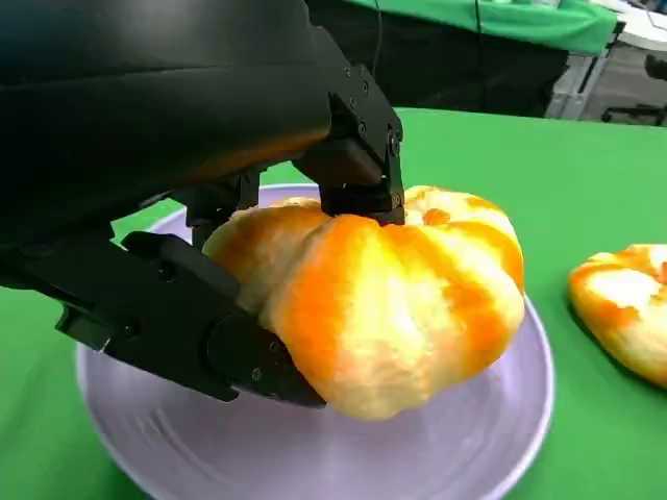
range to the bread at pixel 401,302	4.2 in.
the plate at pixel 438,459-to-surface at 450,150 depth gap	9.5 in.
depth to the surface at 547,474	6.0 in.
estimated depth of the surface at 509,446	5.9 in.
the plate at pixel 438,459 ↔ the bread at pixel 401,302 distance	3.1 in.
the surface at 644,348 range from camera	7.2 in.
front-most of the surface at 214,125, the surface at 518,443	The surface at 214,125.
